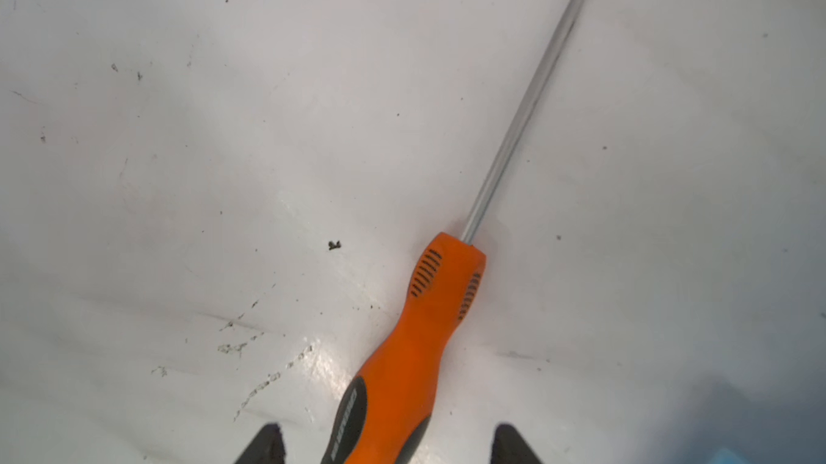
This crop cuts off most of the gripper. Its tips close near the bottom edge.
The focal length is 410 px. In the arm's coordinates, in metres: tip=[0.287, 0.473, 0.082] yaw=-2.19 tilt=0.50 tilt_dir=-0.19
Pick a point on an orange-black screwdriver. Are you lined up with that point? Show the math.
Orange-black screwdriver: pixel (385, 407)
Going straight down, the gripper lands at: (407, 380)
Gap right in the picture: about -0.006 m
Gap up in the picture: about -0.008 m
Picture right, in the arm's axes = (cos(yaw), sin(yaw)) = (cos(-2.19), sin(-2.19)) = (-0.580, -0.814)
Picture up, in the arm's axes = (-sin(yaw), cos(yaw)) = (0.814, -0.580)
Move = gap right * picture right + gap up * picture up = -0.006 * (-0.580, -0.814) + (-0.008) * (0.814, -0.580) = (-0.003, 0.010) m
New position = tip + move = (0.287, 0.473) + (-0.003, 0.010) = (0.284, 0.483) m
Distance to move = sqrt((-0.003)^2 + 0.010^2) = 0.010 m
Lined up (within 0.02 m)? 0.010 < 0.02, so yes
